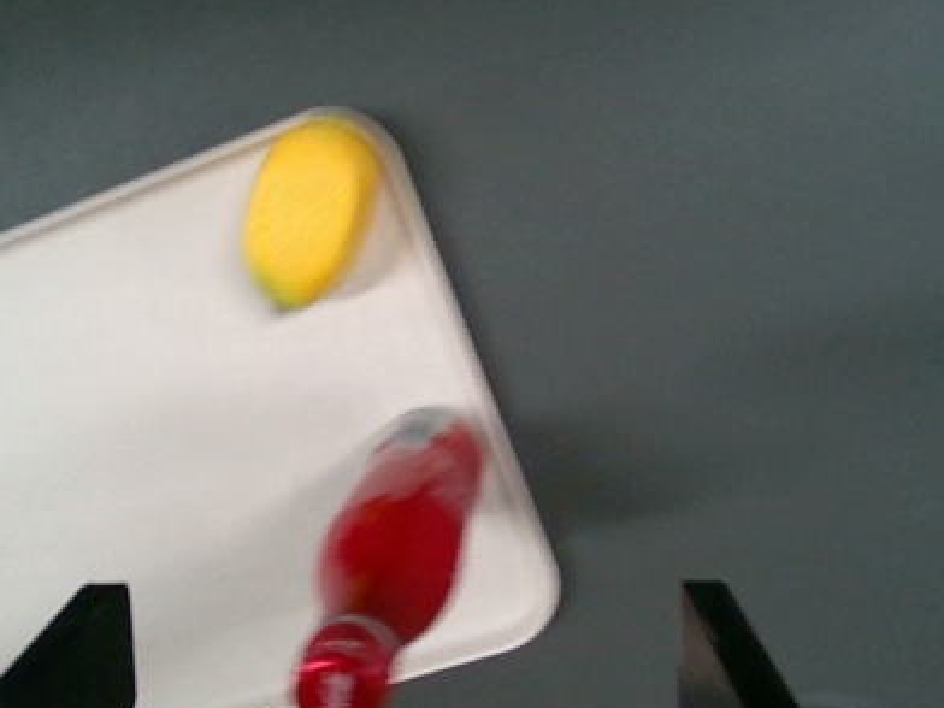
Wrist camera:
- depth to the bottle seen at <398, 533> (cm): 33
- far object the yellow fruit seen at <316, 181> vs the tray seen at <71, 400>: tray
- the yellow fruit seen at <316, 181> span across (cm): 5
